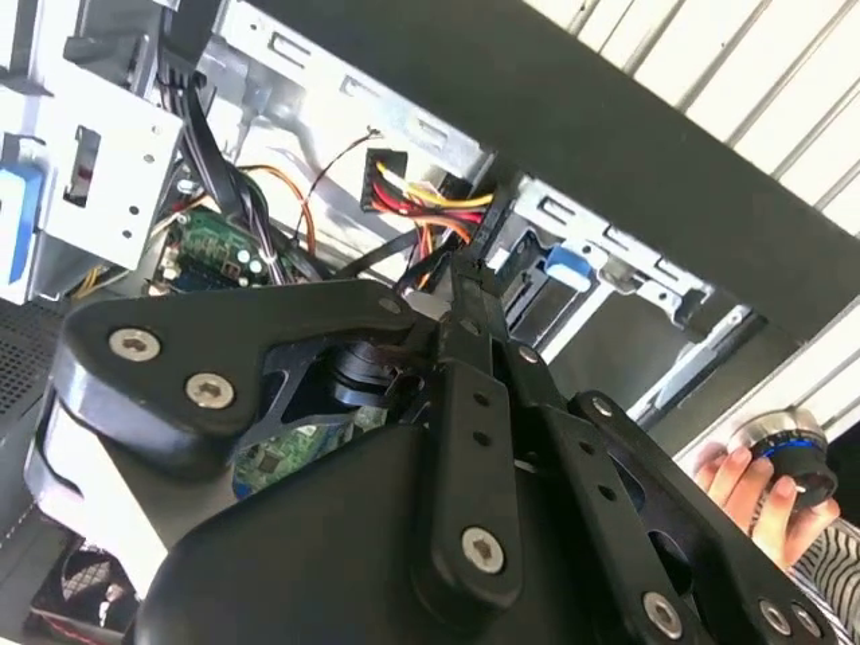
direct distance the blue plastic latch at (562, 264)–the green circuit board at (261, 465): 35.7 cm
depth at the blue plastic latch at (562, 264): 18.7 cm
